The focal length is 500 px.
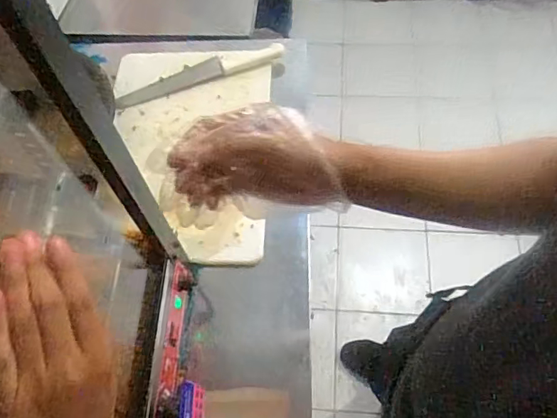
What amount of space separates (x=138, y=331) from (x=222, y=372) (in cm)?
16.5

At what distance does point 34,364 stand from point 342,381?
1232 millimetres

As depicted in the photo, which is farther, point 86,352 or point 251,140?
point 251,140

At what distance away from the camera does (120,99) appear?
0.885m

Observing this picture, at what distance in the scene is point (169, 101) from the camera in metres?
0.887

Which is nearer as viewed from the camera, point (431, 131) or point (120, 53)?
point (120, 53)

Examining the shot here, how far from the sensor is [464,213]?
0.470m

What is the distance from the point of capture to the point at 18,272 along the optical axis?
0.312m

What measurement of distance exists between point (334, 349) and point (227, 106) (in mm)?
870

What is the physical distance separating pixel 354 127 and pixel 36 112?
1694 mm

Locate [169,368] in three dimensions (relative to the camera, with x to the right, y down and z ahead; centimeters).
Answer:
(-13.7, 19.9, 61.9)

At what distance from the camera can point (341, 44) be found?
1.992 m

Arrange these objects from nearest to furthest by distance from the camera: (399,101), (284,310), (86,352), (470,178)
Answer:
1. (86,352)
2. (470,178)
3. (284,310)
4. (399,101)

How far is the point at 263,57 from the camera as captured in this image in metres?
0.912

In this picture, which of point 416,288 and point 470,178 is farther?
point 416,288

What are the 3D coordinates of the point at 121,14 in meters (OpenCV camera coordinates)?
(-0.381, -0.472, 1.203)

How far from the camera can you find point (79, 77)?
0.392 meters

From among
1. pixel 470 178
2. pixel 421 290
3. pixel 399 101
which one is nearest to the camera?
pixel 470 178

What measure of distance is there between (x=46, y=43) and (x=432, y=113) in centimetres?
189.2

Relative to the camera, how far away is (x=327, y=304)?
5.027 feet

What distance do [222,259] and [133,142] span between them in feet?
0.889

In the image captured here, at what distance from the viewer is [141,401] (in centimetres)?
55.7

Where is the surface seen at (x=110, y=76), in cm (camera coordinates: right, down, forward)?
(-31.9, -25.2, 94.3)
